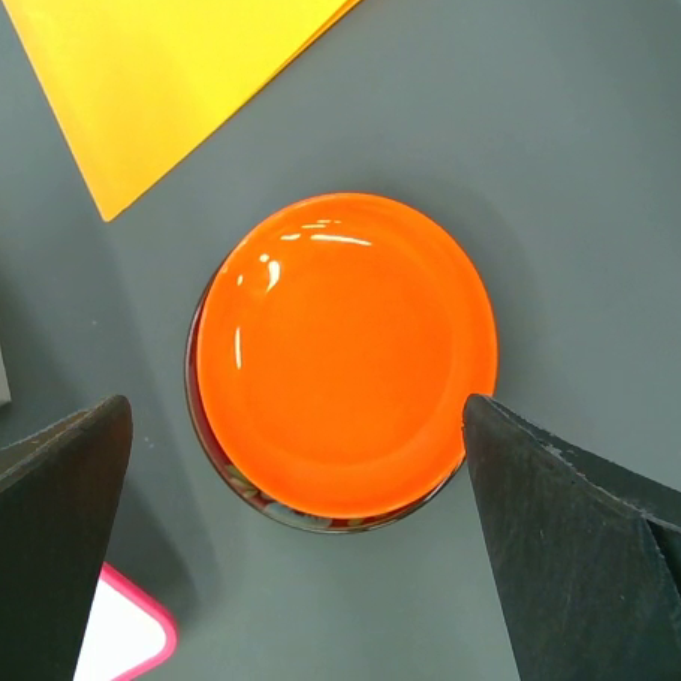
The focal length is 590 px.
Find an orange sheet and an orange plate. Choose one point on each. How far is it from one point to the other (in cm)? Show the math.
Orange sheet: pixel (147, 51), depth ~ 36.9 cm
Orange plate: pixel (349, 337), depth ~ 28.9 cm
Difference in the image plane ~ 21.8 cm
Depth difference = 36.9 - 28.9 = 8.0 cm
Straight-line distance = sqrt(difference in the image plane**2 + depth difference**2) = sqrt(21.8**2 + 8.0**2) = 23.2 cm
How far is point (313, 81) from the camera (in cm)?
32.1
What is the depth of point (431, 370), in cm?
27.1
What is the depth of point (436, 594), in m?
0.27
